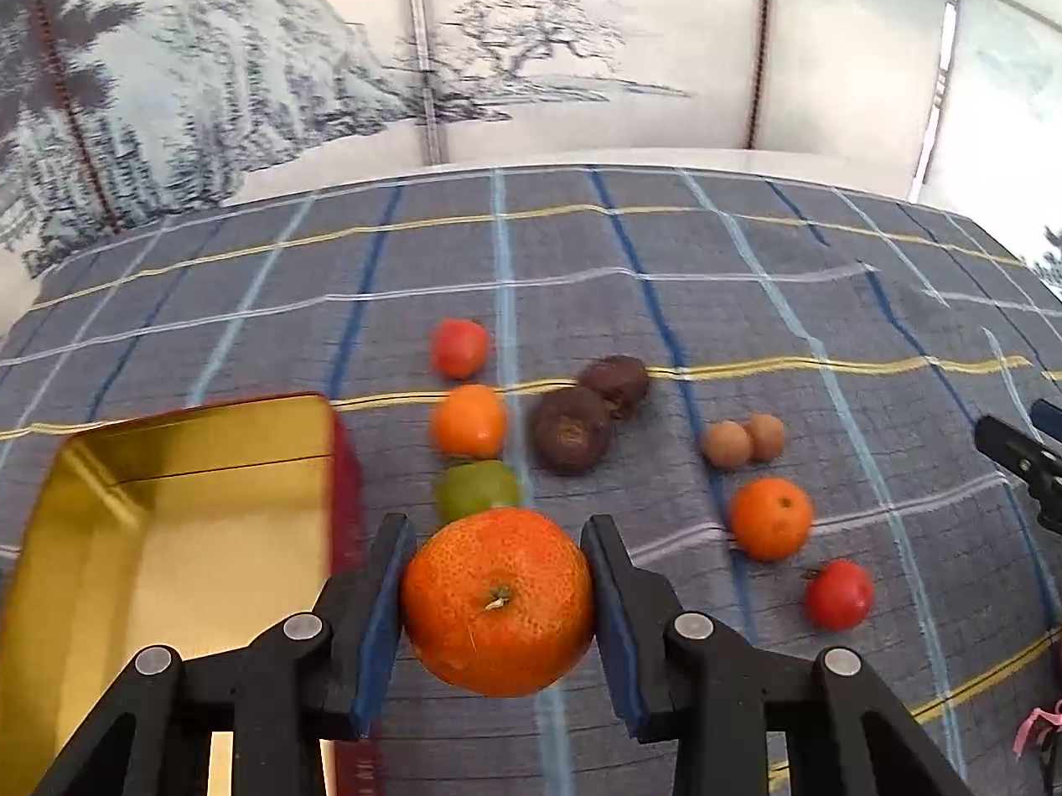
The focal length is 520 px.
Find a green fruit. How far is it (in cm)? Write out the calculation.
Location: (472, 487)
Edge pixels: (436, 498), (516, 478)
Apparent size = sqrt((516 - 436)^2 + (498 - 478)^2) = 82 px
Physical size ≈ 3.4 cm
Depth = focal length * physical size / apparent size = 520 * 3.4 / 82 = 21.6 cm
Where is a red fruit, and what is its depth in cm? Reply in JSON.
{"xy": [840, 597], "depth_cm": 16.6}
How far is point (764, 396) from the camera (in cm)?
27.6
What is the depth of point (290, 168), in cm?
62.0
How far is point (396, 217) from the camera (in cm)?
45.8
